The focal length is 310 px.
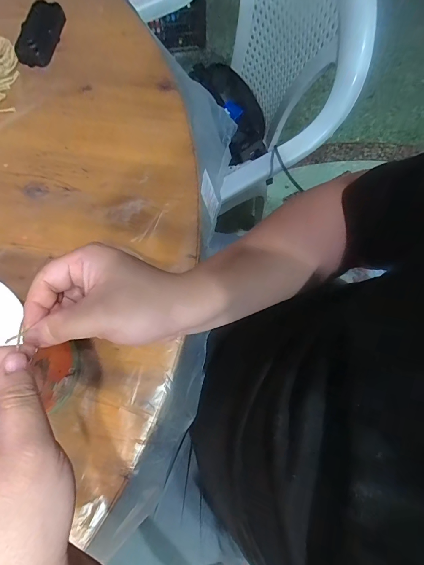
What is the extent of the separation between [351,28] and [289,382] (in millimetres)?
643

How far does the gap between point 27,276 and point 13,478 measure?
0.953ft

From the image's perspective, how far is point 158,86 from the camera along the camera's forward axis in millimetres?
461

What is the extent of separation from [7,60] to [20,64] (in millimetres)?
20

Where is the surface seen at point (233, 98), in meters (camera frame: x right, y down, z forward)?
(0.055, -0.490, 0.849)

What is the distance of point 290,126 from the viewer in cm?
139.9

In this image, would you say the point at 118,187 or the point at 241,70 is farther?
the point at 241,70

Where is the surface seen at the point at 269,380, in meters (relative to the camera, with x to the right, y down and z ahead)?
(0.055, 0.095, 0.295)

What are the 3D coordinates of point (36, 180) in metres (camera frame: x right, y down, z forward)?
(-0.242, -0.140, 0.420)

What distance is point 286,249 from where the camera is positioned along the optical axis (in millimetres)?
317

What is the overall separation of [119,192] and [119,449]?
12.70 inches

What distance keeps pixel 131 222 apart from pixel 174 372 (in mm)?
202

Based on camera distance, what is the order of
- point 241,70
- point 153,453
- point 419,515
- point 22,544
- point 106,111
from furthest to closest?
1. point 241,70
2. point 106,111
3. point 153,453
4. point 419,515
5. point 22,544

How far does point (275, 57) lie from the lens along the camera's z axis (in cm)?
72.5

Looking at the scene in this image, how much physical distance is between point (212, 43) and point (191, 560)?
1.64 meters

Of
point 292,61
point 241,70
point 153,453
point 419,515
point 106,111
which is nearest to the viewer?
point 419,515

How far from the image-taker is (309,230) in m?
0.34

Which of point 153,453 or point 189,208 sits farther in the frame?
point 189,208

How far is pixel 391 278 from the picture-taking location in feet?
1.52

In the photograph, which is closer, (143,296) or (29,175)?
(143,296)

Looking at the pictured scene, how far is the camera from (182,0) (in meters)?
0.75

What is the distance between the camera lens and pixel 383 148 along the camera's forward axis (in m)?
1.36

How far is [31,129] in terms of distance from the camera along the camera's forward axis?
0.44 m
